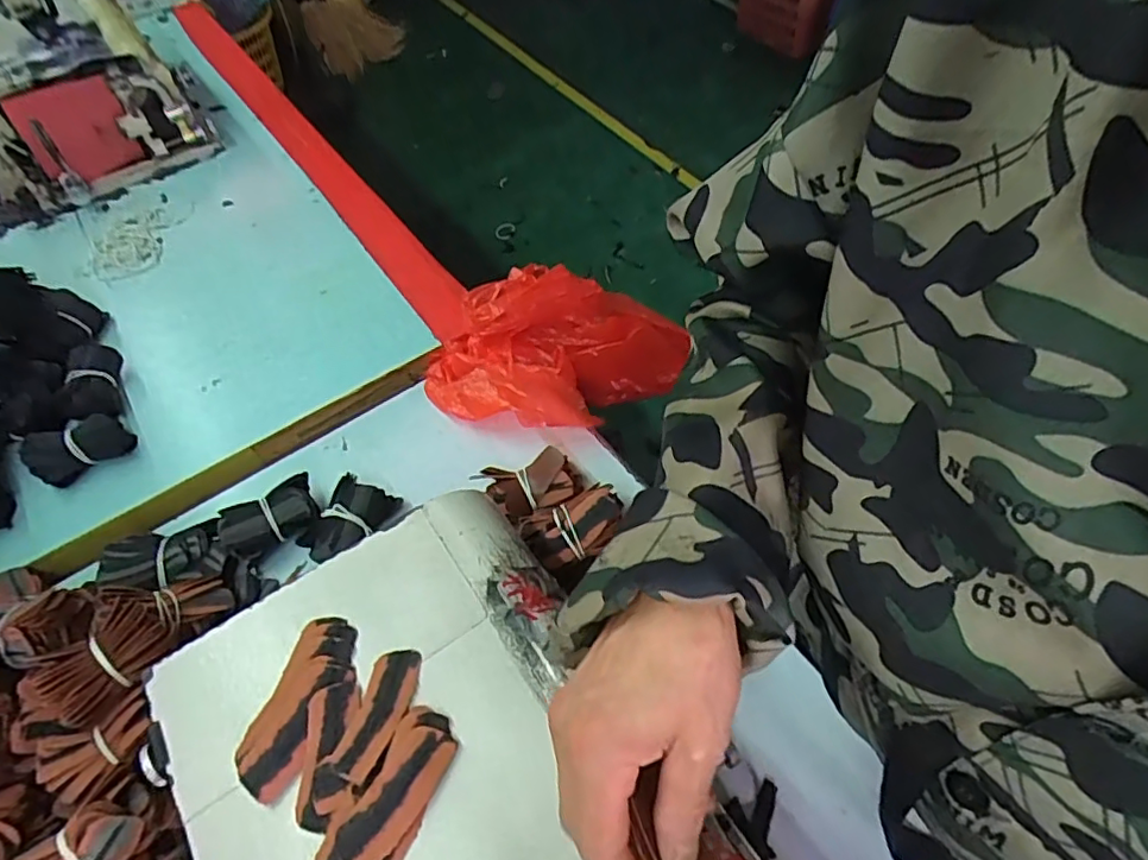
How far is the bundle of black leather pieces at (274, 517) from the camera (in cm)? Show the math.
Opposite edges: (220, 545), (315, 500)
True span: about 8.8 cm
Span in pixels = sqrt((315 - 220)^2 + (545 - 500)^2) = 105 px
Focal length: about 660 px
Depth = focal length * true span / span in pixels = 660 * 8.8 / 105 = 55.3 cm
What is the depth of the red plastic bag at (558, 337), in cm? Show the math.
Opposite edges: (437, 352), (690, 352)
True span: about 26.2 cm
Span in pixels = 690 - 437 = 253 px
Depth = focal length * true span / span in pixels = 660 * 26.2 / 253 = 68.3 cm
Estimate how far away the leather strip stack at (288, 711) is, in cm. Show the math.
Opposite edges: (346, 620), (250, 794)
True span: about 10.5 cm
Span in pixels = sqrt((346 - 250)^2 + (794 - 620)^2) = 199 px
Depth = focal length * true span / span in pixels = 660 * 10.5 / 199 = 34.8 cm
